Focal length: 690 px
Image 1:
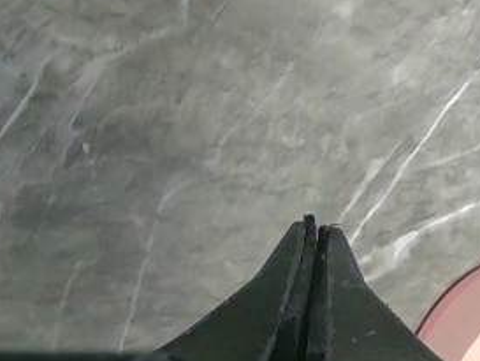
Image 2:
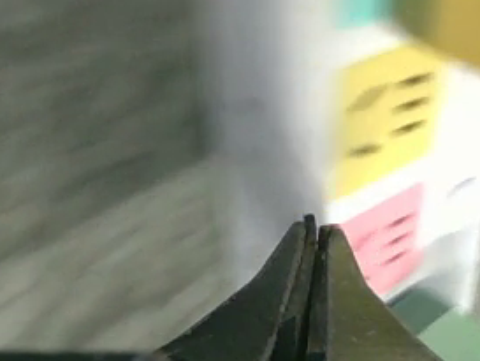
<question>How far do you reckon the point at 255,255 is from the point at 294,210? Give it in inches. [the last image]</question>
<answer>Roughly 1.2 inches.</answer>
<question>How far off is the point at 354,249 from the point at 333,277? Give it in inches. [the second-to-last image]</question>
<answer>The distance is about 6.7 inches.</answer>
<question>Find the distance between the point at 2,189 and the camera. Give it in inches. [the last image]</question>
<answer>I'd say 5.6 inches.</answer>
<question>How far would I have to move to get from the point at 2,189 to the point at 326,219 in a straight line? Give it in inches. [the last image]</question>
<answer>2.7 inches</answer>
